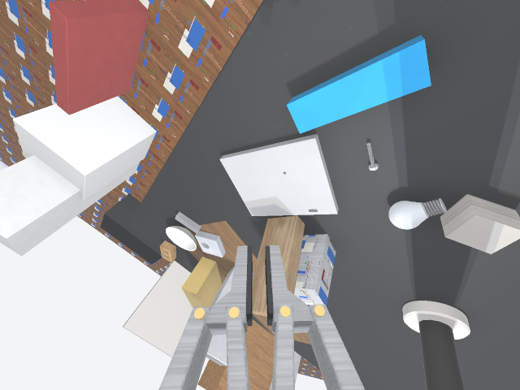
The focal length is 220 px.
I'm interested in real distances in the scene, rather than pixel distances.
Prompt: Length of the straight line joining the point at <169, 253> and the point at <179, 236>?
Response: 11cm

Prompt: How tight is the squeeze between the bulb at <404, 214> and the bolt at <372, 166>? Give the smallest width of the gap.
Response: 5cm

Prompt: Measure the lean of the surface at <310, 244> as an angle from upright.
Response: 0 deg

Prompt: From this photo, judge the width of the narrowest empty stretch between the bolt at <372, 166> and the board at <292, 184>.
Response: 5cm

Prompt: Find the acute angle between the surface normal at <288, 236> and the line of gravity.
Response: 75 deg

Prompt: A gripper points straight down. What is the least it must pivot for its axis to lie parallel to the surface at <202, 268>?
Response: 0 deg

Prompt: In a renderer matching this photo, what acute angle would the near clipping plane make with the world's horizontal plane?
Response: 47 deg

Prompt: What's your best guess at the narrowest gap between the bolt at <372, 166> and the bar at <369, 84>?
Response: 4cm

